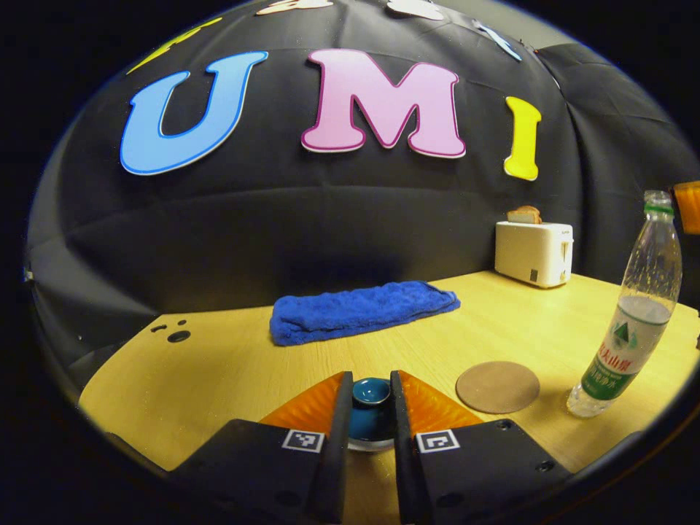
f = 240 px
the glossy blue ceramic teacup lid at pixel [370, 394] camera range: 0.116 meters.
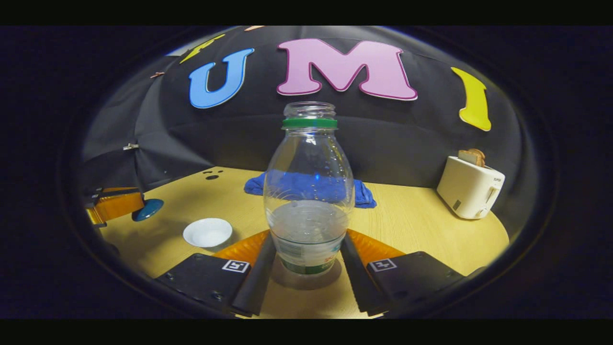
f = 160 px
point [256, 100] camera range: 0.408 meters.
